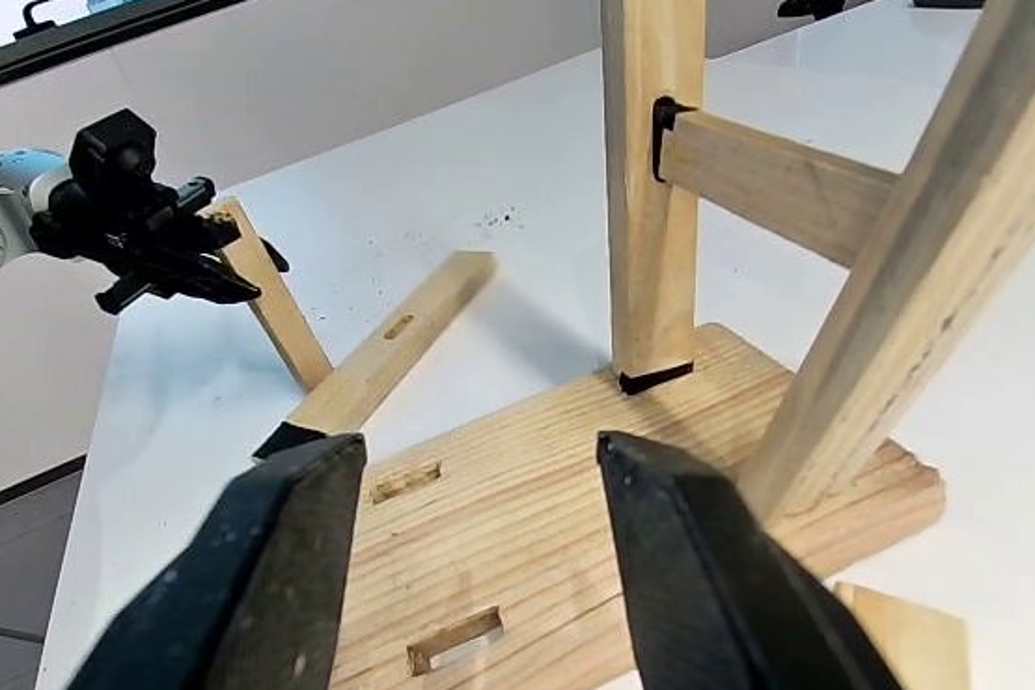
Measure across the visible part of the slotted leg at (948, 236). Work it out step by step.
True size ≈ 3.1 cm
Opposite edges: (887, 205), (1011, 269)
Size in the image = sqrt((1011 - 887)^2 + (269 - 205)^2) = 140 px
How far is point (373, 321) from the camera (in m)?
0.433
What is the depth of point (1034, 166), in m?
0.107
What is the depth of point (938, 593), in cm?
19.7
